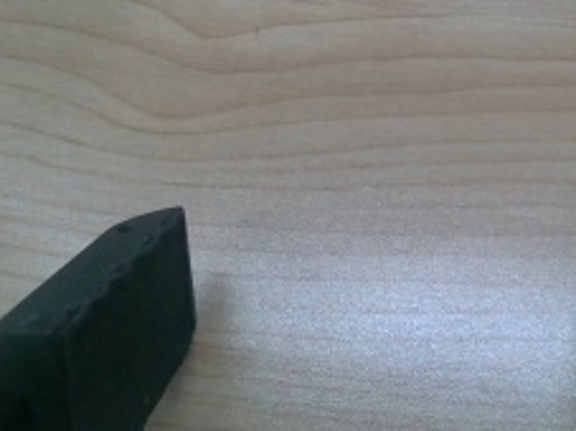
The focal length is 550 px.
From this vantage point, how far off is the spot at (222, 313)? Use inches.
4.3

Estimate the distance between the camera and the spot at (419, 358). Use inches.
3.9

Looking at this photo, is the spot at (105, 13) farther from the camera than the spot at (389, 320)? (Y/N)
Y

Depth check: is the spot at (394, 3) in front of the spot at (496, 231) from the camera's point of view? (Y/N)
N

